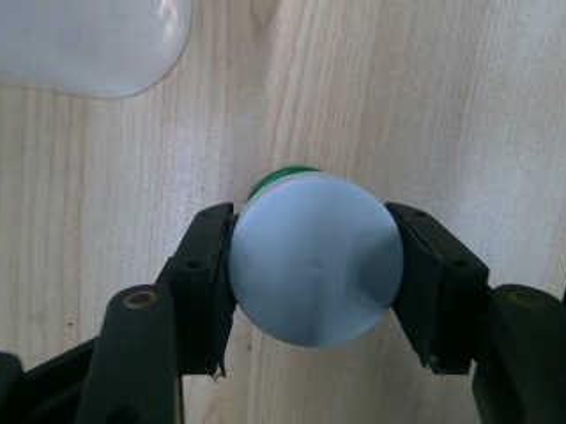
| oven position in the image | Can't see any oven |
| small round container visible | Yes |
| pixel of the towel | No towel in view |
